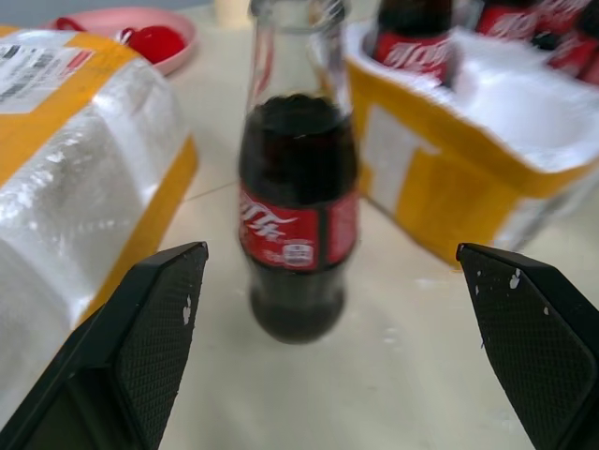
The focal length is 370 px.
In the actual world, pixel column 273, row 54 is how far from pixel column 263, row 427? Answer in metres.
0.166 meters
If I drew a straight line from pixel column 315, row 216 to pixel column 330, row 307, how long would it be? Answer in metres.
0.082 meters
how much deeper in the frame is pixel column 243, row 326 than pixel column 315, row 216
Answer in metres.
0.073 meters
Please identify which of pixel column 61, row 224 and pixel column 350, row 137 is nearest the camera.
pixel column 350, row 137
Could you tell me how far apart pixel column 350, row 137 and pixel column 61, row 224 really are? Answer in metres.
0.133 meters
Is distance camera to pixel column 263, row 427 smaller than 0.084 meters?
no
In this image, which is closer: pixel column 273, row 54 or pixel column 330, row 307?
pixel column 273, row 54
